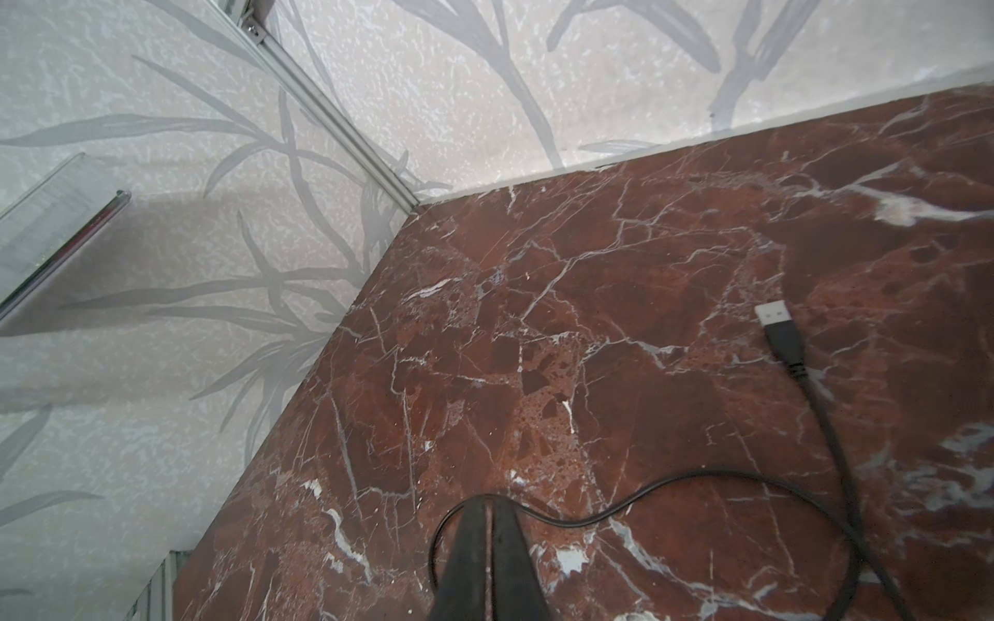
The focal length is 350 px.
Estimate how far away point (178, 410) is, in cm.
57.4
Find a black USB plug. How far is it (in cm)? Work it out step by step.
Pixel: (774, 315)
Edge pixels: (769, 303), (800, 378)
Span in the image = sqrt((800 - 769)^2 + (378 - 303)^2) = 81 px
Actual span: about 4.9 cm
Distance = focal length * actual span / span in the image = 350 * 4.9 / 81 = 21.2 cm
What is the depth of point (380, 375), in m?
0.479
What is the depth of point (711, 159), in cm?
33.1
